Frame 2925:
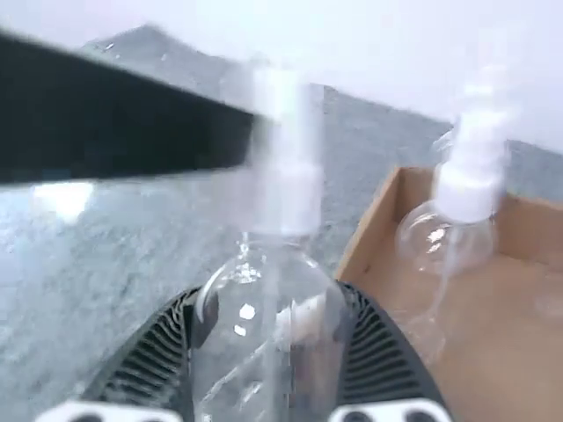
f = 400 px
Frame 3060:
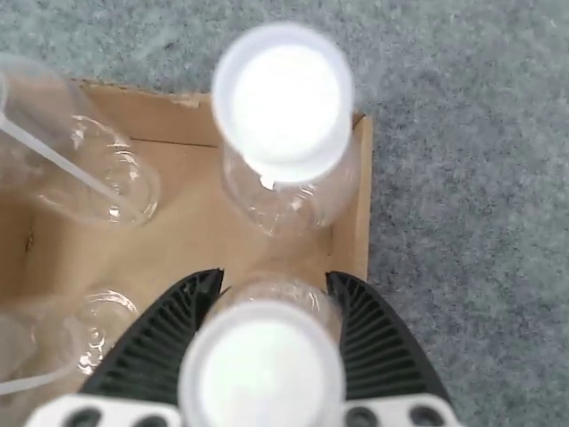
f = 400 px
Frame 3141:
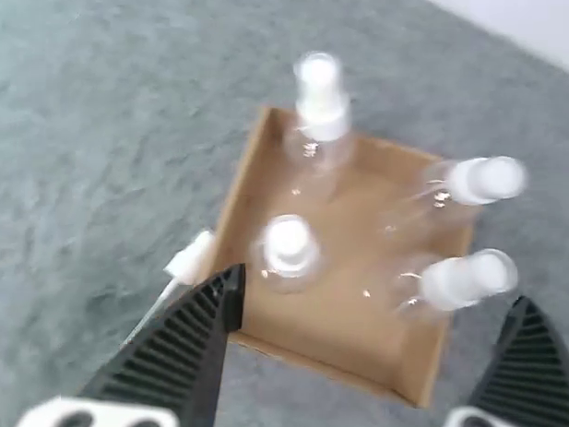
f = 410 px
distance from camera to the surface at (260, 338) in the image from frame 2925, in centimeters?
10.7
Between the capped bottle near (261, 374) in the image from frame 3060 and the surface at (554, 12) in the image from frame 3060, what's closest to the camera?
capped bottle near (261, 374) in the image from frame 3060
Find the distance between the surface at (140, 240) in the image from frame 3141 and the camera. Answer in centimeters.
36.2
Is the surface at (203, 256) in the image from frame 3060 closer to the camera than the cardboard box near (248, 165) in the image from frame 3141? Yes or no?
Yes.
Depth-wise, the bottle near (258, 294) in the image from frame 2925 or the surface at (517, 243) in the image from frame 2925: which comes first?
bottle near (258, 294) in the image from frame 2925
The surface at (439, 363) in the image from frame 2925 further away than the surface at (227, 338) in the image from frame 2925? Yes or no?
Yes.
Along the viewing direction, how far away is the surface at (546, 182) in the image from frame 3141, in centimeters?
36.6
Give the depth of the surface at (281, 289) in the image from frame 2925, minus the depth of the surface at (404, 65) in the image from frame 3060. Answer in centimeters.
-14.1
